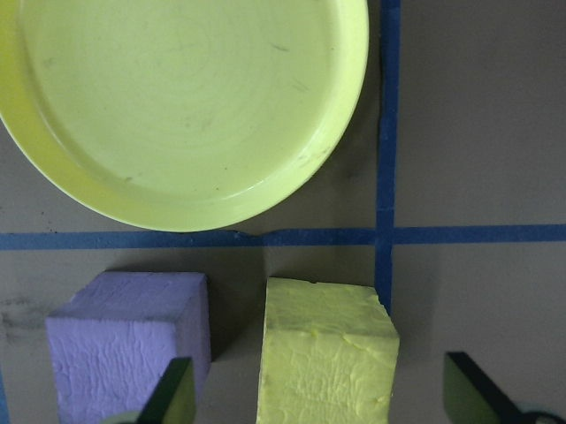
How far does the camera sit from the spot at pixel (44,68)? Give it in centimetres. Tell me briefly.
Answer:
The camera is 20.9 cm from the spot at pixel (44,68).
Is the spot at pixel (243,26) at less than 34 cm from the camera?
Answer:
yes
Locate a yellow block with one point.
Answer:
(325,349)
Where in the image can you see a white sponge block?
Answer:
I can't tell, because I don't see any white sponge block.
